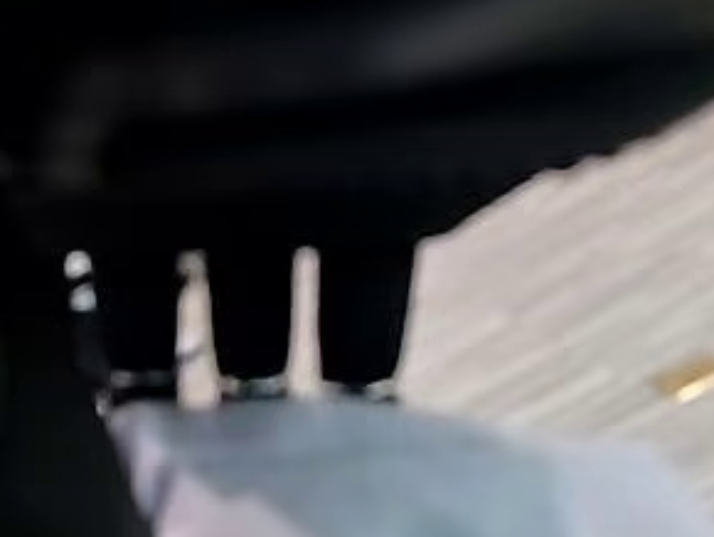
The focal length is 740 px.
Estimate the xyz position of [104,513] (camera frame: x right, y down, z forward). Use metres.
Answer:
(-0.025, 0.024, 0.069)

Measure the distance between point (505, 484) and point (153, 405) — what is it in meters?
0.060

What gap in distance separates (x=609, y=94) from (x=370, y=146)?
0.019 m

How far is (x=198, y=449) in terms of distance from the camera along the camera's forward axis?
11.5 centimetres

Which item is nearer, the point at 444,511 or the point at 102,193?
the point at 102,193

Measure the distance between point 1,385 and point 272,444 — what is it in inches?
2.42

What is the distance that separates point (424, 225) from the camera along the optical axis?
8.3cm

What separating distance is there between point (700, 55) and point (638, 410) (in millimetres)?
1510

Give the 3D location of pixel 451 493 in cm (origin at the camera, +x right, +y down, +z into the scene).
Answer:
(1.4, 3.4, 11.1)

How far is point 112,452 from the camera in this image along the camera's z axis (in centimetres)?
7.1

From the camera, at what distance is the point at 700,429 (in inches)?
51.47

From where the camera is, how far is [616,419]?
147.1 centimetres

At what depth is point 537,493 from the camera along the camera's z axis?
0.377 ft

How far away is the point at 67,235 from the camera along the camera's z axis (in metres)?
0.065

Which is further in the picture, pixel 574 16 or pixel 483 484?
pixel 483 484

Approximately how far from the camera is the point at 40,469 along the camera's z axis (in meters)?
0.063

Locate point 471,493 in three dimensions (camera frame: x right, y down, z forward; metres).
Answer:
(0.017, 0.034, 0.112)

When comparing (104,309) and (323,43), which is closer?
(323,43)

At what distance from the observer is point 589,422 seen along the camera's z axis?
151.6 cm

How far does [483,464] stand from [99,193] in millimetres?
76
